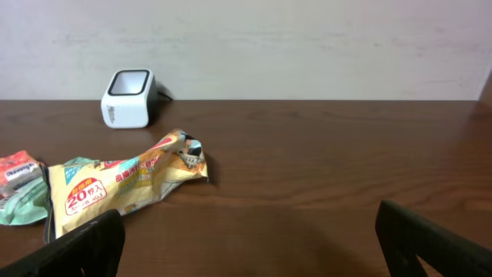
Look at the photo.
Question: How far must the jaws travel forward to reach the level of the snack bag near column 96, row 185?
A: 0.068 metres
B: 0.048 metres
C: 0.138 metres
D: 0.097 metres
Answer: C

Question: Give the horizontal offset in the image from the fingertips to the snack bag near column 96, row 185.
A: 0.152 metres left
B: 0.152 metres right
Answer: A

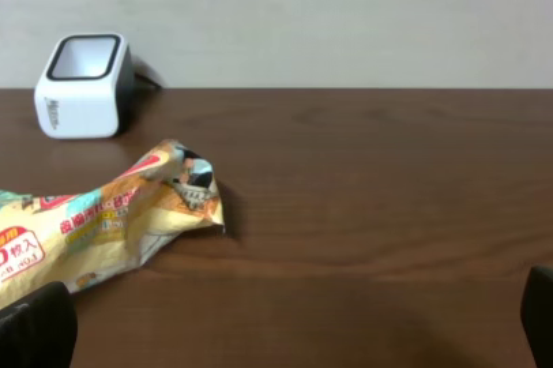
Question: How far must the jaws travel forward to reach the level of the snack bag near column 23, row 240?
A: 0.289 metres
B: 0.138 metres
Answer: B

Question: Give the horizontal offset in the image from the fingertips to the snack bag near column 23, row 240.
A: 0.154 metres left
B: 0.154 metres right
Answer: A

